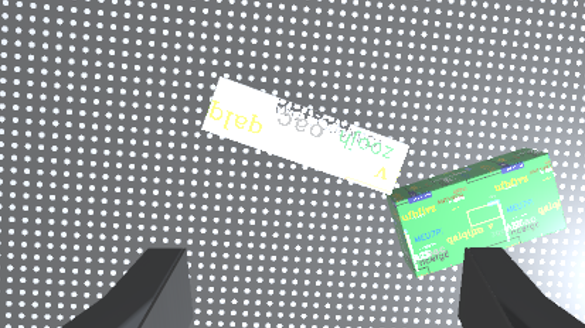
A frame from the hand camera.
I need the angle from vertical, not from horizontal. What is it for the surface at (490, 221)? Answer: 90°
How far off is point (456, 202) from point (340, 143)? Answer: 0.110 m
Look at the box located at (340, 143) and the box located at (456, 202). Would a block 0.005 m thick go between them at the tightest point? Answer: yes
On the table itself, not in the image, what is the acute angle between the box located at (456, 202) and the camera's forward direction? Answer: 72°
